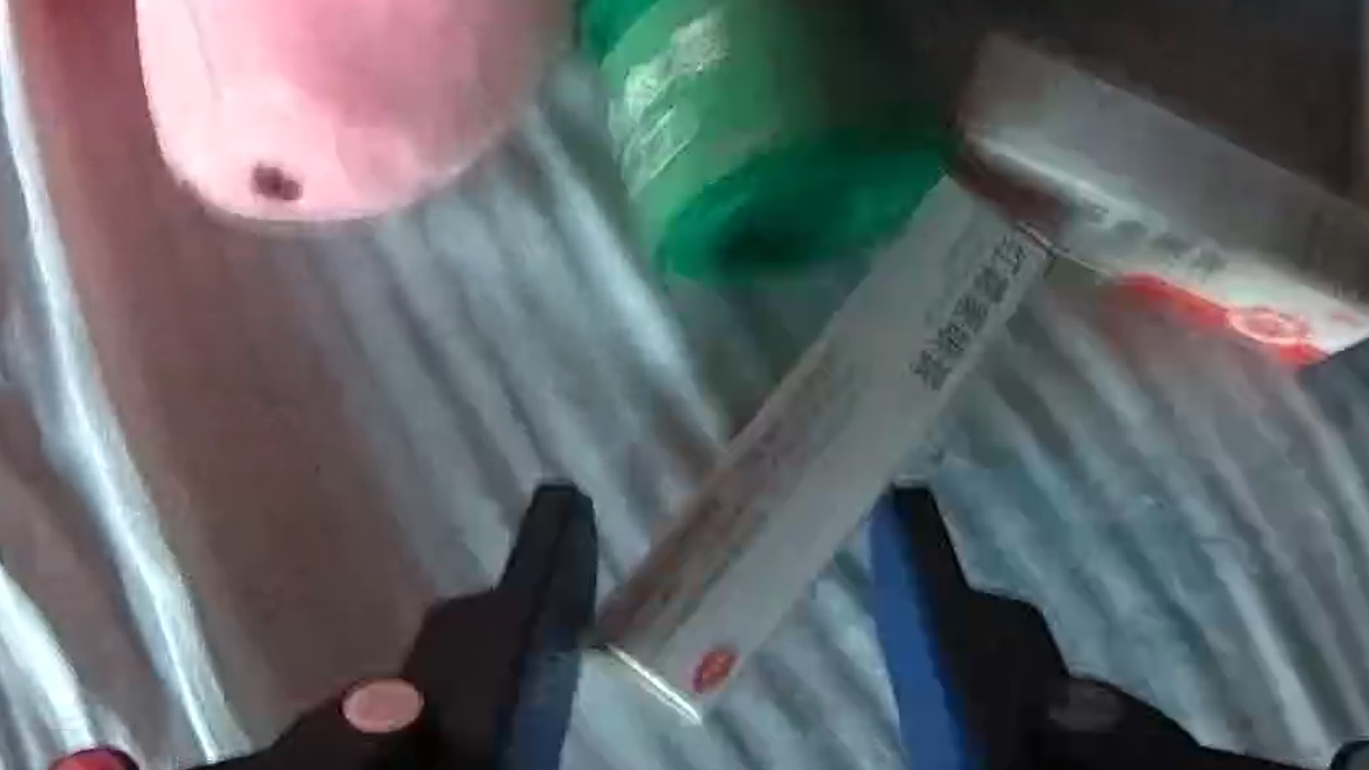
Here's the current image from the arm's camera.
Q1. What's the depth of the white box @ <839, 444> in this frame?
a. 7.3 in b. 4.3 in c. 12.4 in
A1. b

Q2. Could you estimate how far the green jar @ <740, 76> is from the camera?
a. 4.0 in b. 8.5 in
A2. a

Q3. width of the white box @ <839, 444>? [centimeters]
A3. 1.7 cm.

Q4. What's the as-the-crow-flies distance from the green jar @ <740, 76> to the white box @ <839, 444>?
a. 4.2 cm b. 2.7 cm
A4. a

